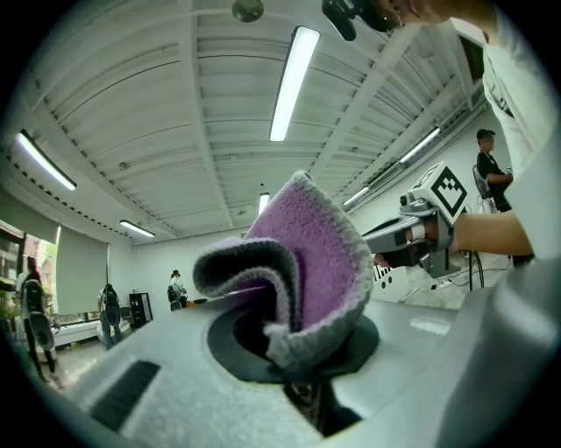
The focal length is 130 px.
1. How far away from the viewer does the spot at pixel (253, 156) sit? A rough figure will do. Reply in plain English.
2.0 m, roughly.
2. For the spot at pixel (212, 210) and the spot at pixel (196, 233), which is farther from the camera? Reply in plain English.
The spot at pixel (196, 233), it's more distant.
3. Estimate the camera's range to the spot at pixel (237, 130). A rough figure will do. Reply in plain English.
Approximately 1.5 m.
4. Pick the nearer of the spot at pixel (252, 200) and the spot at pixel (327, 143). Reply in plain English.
The closer one is the spot at pixel (327, 143).
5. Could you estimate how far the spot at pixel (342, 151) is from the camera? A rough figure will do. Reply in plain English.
2.4 m.
